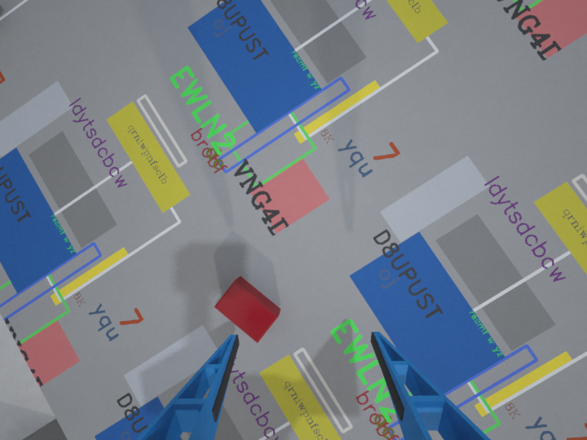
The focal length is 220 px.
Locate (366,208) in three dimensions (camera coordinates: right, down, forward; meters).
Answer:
(0.045, -0.007, 0.135)

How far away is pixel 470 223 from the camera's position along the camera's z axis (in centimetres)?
13.1

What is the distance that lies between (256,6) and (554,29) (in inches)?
7.26

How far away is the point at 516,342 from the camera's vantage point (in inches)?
5.01

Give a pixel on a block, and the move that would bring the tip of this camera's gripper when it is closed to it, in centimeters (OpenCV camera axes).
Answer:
(248, 309), offset (-3.1, -0.9, 1.5)

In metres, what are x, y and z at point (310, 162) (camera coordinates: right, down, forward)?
(0.011, -0.036, 0.138)

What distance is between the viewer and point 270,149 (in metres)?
0.140

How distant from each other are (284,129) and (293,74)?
37 millimetres

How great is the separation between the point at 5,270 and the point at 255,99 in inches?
8.15

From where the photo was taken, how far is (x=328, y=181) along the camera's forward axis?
0.450 ft

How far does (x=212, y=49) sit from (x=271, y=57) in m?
0.041

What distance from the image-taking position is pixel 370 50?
0.453ft

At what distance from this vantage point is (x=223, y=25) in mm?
145

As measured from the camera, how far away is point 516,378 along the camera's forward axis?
0.415 ft

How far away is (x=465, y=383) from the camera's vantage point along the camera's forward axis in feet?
0.421
